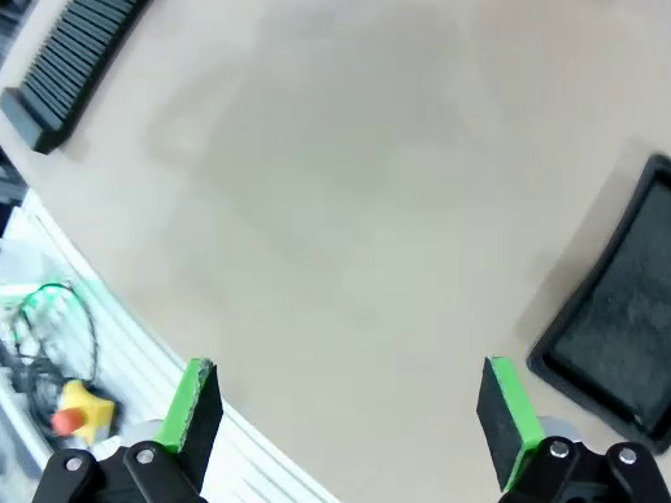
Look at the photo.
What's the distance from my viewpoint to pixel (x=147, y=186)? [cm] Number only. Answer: 47.6
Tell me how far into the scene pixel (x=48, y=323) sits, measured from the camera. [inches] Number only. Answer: 28.7
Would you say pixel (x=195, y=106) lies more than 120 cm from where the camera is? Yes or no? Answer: no
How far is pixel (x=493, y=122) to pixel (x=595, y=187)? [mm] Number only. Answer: 97
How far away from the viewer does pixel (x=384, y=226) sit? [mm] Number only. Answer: 381
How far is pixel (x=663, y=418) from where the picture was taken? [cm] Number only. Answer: 27.3
